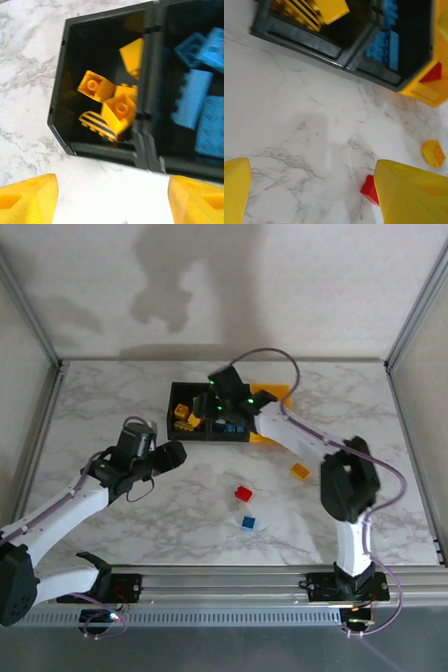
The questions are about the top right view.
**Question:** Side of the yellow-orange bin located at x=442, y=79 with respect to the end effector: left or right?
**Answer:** right

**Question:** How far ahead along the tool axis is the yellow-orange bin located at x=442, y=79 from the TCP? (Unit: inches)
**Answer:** 10.6

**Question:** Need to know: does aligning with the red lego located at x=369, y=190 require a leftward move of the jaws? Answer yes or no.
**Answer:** No

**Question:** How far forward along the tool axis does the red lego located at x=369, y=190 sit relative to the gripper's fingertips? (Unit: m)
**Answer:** 0.108

